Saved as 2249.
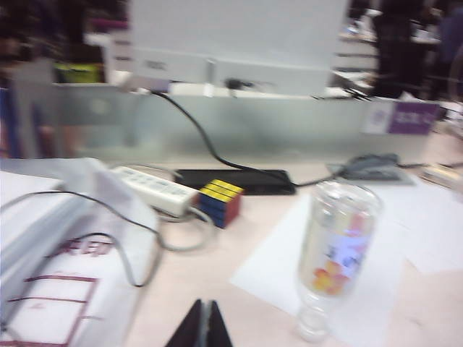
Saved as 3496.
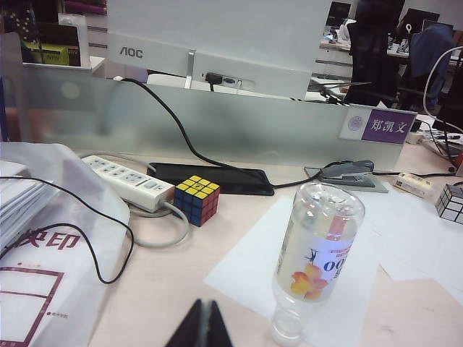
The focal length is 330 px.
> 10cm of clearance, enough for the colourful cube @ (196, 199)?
Yes
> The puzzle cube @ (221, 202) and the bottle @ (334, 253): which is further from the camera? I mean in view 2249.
The puzzle cube
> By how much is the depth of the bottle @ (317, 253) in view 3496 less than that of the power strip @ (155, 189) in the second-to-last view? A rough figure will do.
29cm
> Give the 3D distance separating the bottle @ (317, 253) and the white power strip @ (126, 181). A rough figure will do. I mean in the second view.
Approximately 38cm
